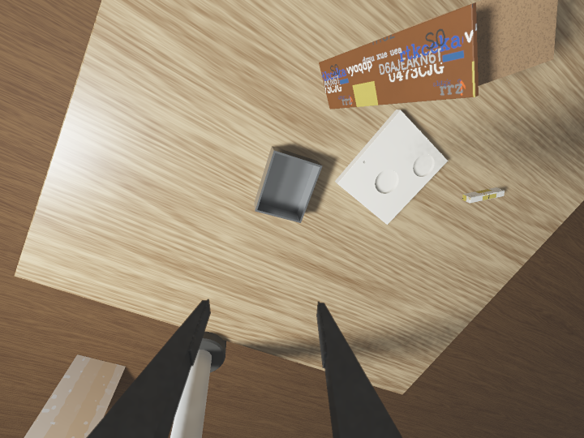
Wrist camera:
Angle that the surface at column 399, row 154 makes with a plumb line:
90 degrees
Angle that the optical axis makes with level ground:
65 degrees
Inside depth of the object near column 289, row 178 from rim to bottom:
0.033 m
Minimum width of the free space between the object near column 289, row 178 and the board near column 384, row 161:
0.039 m
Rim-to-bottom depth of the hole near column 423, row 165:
0.006 m
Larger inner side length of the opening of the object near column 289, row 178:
0.085 m
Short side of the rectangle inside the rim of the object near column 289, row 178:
0.066 m
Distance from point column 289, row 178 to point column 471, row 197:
0.304 m
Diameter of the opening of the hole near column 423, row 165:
0.035 m
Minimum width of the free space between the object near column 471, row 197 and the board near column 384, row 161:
0.078 m
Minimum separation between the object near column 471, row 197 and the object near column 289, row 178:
0.266 m
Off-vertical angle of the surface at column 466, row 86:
16 degrees
